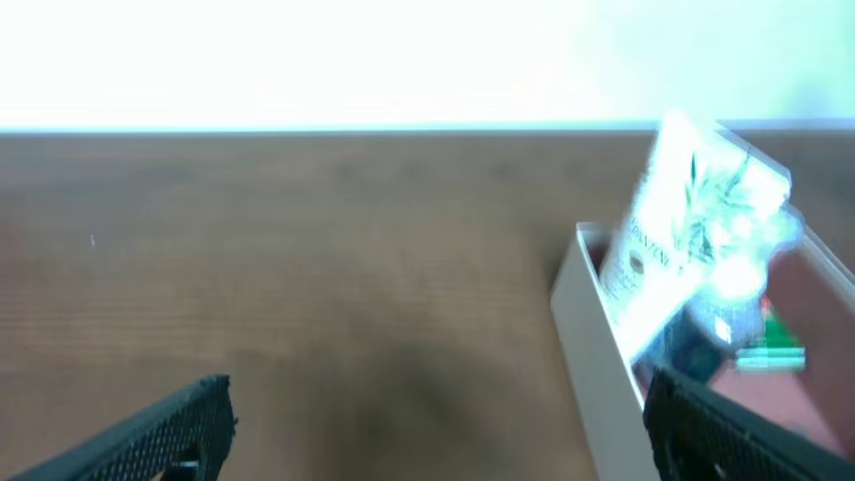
Projected onto the approach axis, the distance from the fingertips to the Pantene tube at (x=711, y=191) comes to 13.7 centimetres.
Laterally, the Pantene tube at (x=711, y=191) lies away from the gripper tips by 14.3 centimetres right.
